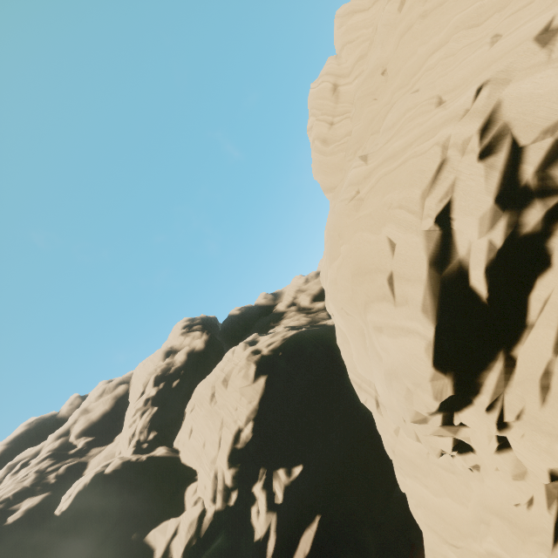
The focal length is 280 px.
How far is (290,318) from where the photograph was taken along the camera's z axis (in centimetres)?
7650

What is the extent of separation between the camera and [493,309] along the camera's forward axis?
9195 mm

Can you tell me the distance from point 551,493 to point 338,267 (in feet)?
37.3

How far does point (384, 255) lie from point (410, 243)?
1010mm

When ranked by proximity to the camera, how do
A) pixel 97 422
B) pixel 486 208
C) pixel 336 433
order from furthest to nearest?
pixel 97 422 → pixel 336 433 → pixel 486 208

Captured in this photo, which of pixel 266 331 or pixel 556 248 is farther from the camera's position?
pixel 266 331

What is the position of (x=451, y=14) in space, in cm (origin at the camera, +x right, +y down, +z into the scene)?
(786, -1209, 1274)

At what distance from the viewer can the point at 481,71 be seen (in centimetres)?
939

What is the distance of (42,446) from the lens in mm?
68688

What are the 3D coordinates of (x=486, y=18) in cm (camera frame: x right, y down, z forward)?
(813, -1017, 1091)

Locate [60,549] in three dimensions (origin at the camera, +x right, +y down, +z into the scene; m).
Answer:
(-33.91, 42.03, 43.31)

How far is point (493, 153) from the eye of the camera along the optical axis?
8.36m

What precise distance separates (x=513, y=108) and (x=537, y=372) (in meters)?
7.92

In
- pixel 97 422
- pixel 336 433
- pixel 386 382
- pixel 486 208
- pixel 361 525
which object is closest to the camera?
pixel 486 208

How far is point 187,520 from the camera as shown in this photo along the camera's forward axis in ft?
135

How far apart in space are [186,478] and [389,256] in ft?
182

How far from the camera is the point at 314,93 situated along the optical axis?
24.4m

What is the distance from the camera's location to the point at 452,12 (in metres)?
12.7

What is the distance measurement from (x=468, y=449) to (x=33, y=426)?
108 metres

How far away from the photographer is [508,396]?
9391mm

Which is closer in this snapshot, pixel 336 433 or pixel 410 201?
pixel 410 201

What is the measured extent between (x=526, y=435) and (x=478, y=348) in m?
3.15
